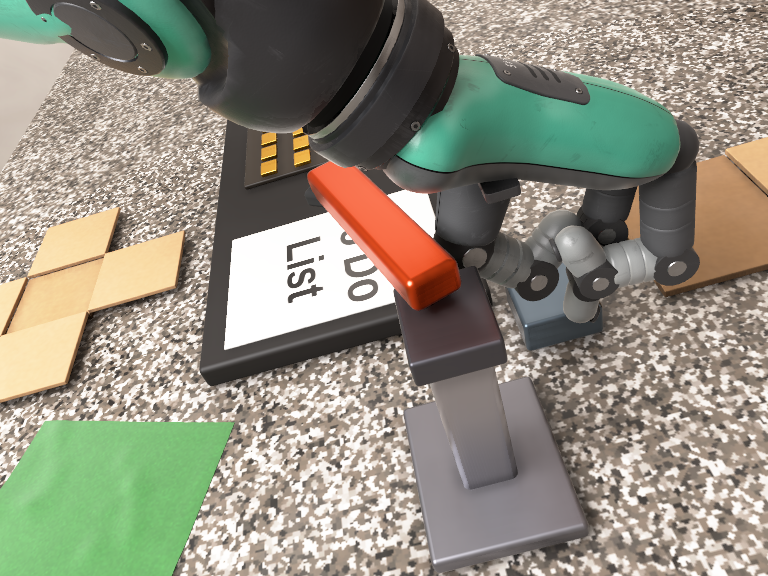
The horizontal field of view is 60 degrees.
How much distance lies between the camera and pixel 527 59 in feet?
2.338

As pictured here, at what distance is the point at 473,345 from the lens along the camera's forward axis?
0.267m

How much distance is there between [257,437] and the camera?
43.0cm

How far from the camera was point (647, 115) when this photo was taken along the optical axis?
26.4cm

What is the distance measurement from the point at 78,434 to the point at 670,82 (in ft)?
1.903

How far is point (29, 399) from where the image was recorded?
515 mm

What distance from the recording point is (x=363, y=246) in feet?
1.007

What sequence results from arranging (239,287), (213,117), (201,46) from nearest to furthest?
(201,46)
(239,287)
(213,117)

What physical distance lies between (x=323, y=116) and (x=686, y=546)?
10.28 inches

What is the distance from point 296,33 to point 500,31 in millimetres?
653

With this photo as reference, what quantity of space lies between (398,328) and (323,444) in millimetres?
95

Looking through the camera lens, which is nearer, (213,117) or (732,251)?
(732,251)

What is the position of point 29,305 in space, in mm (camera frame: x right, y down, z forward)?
(-321, 16, 600)

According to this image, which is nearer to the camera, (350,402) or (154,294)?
(350,402)

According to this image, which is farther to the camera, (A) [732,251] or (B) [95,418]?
(B) [95,418]

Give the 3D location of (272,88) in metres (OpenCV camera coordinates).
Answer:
(-0.034, -0.060, 0.200)

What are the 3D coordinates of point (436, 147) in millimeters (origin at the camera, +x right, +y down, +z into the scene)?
(18, -48, 227)

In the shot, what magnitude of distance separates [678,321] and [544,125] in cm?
22.2

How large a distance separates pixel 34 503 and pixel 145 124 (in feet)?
1.796

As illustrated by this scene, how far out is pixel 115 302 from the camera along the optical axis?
0.563 meters

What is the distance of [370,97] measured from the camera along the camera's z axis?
8.44 inches

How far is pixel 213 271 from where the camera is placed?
1.776ft

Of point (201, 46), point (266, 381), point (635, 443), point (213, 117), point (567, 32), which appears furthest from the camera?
point (213, 117)
